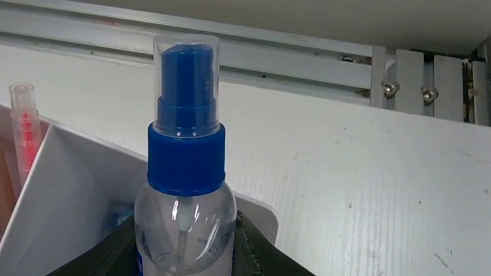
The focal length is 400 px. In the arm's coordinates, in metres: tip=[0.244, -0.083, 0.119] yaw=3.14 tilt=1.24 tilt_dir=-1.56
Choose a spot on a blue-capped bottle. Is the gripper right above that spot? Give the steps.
Blue-capped bottle: pixel (185, 153)
Spot straight below the gripper: (188, 221)
Error right in the picture ≈ 0.004 m
Error up in the picture ≈ 0.008 m
Picture right, in the arm's axes = (cos(yaw), sin(yaw)) = (cos(3.14), sin(3.14)) = (-1.000, 0.002)
Picture up, in the arm's axes = (-sin(yaw), cos(yaw)) = (-0.002, -1.000)
Move = error right × picture right + error up × picture up = 0.004 × (-1.000, 0.002) + 0.008 × (-0.002, -1.000) = (-0.004, -0.008) m
Goal = tip + move = (0.244, -0.083) + (-0.004, -0.008) = (0.240, -0.091) m
Length of the move = √((-0.004)² + (-0.008)²) = 0.009 m
Lined up (within 0.02 m)? 0.009 < 0.02, so yes
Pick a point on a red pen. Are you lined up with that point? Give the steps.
Red pen: pixel (23, 128)
Spot straight below the gripper: (188, 221)
Error right in the picture ≈ -0.057 m
Error up in the picture ≈ 0.030 m
Picture right, in the arm's axes = (cos(yaw), sin(yaw)) = (cos(3.14), sin(3.14)) = (-1.000, 0.002)
Picture up, in the arm's axes = (-sin(yaw), cos(yaw)) = (-0.002, -1.000)
Move = error right × picture right + error up × picture up = -0.057 × (-1.000, 0.002) + 0.030 × (-0.002, -1.000) = (0.057, -0.030) m
Goal = tip + move = (0.244, -0.083) + (0.057, -0.030) = (0.301, -0.113) m
Length of the move = √(0.057² + (-0.030)²) = 0.064 m
Lined up (within 0.02 m)? 0.064 ≥ 0.02, so no
